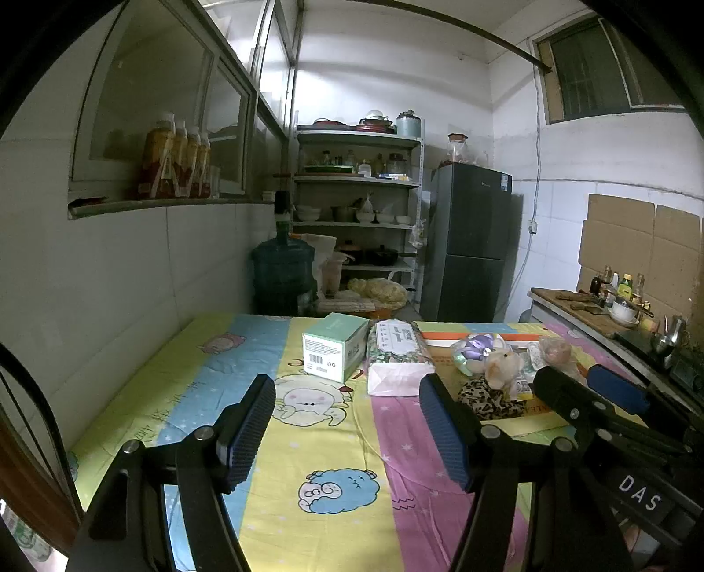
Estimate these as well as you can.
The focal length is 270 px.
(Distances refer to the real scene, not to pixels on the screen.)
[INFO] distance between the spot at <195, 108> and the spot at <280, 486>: 92 centimetres
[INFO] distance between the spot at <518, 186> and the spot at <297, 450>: 253 centimetres
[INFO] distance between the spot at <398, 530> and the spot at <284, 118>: 255 centimetres
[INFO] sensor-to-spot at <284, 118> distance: 185 centimetres
